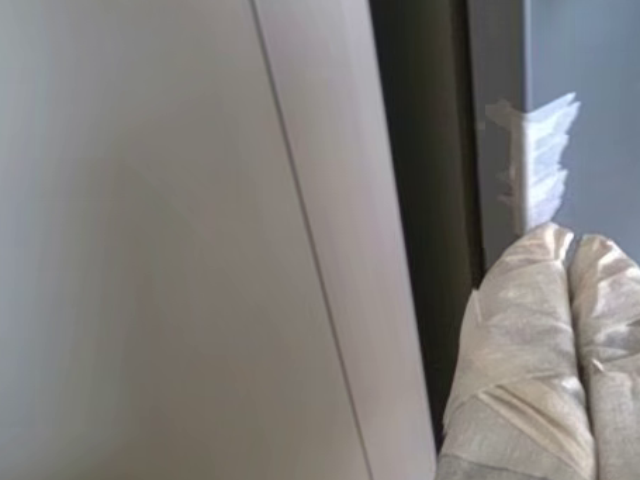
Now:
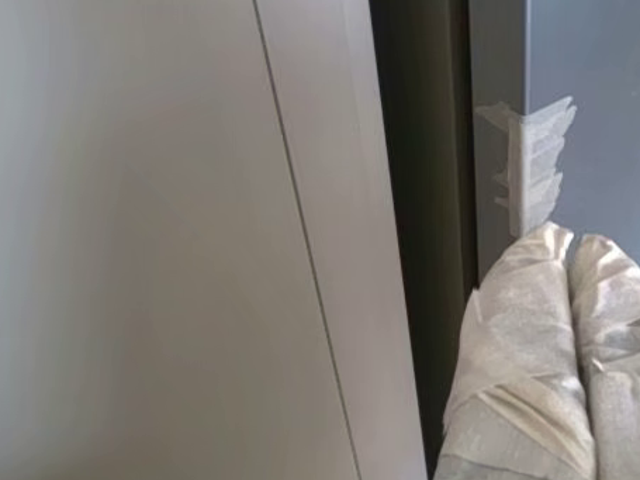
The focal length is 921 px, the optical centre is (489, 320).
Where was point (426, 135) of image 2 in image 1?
[429, 135]
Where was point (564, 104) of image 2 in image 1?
[567, 101]
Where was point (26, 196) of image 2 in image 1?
[28, 206]
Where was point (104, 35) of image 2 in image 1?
[103, 44]
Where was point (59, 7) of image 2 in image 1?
[57, 17]
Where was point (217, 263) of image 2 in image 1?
[222, 269]
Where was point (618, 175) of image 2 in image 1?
[622, 170]
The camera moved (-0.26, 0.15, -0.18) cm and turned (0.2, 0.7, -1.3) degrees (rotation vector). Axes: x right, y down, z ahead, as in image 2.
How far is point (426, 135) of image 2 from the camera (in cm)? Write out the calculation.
In image 1: (429, 135)
Lens distortion: small
Corrected for the turn = (429, 135) rotated by (-0.2, -0.7, 1.3) degrees = (422, 137)
Disparity in x = 422 - 426 = -4 px, too small to triangulate
Depth ~ 56.4 cm
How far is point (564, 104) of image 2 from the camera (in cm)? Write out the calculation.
In image 1: (567, 101)
Lens distortion: small
Corrected for the turn = (567, 101) rotated by (-0.2, -0.7, 1.3) degrees = (561, 106)
Disparity in x = 561 - 564 = -3 px, too small to triangulate
Depth ~ 51.4 cm
